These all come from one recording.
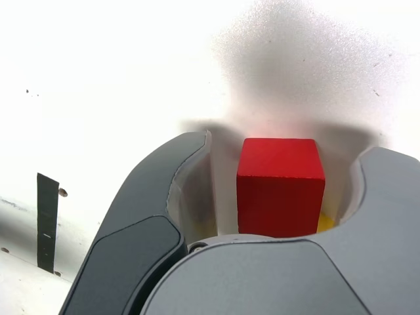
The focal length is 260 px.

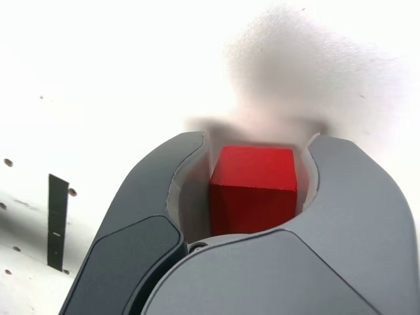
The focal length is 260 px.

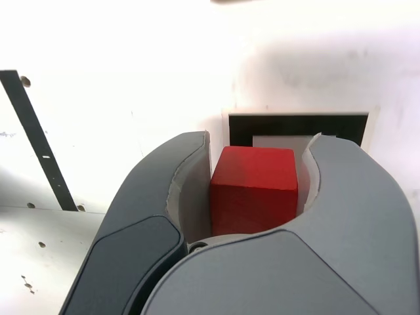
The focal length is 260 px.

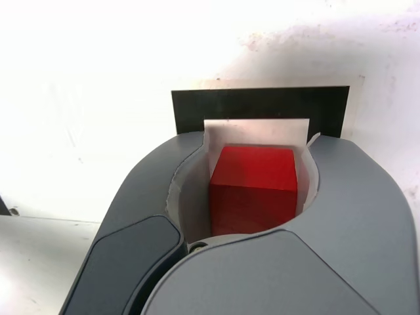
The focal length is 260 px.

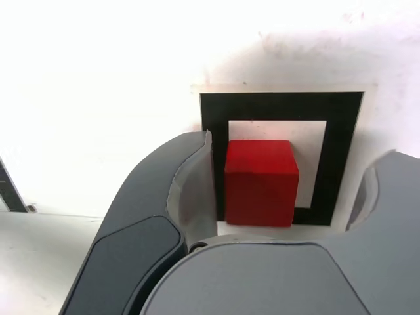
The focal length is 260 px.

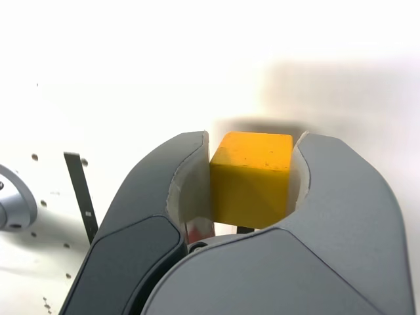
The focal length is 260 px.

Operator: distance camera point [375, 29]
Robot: Estimated at 0.166 m.
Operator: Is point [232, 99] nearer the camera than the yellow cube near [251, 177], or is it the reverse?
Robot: The yellow cube near [251, 177] is in front.
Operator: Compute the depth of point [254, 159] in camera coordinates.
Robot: The depth is 0.124 m.
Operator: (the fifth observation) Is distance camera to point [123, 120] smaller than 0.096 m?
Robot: No.
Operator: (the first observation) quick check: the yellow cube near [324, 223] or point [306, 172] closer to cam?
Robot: Looks like point [306, 172].
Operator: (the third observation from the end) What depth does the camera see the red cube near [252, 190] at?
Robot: Estimated at 0.122 m.
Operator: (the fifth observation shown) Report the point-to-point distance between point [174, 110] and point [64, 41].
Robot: Somewhere around 0.079 m.
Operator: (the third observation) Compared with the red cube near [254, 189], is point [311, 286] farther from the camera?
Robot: No.
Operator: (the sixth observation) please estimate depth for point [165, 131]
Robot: Its depth is about 0.235 m.
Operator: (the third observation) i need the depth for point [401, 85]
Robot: 0.165 m from the camera.
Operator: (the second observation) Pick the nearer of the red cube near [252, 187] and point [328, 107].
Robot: The closer one is the red cube near [252, 187].
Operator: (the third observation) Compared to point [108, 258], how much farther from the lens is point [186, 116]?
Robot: My estimate is 0.135 m.
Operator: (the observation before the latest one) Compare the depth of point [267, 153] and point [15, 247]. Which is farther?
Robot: Point [15, 247] is more distant.
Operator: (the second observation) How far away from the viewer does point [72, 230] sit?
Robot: Depth: 0.259 m.
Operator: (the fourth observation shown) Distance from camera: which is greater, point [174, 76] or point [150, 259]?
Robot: It's point [174, 76].
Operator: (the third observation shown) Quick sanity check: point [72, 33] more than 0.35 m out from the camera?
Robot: No.
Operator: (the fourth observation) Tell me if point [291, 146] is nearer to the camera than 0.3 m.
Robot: Yes.
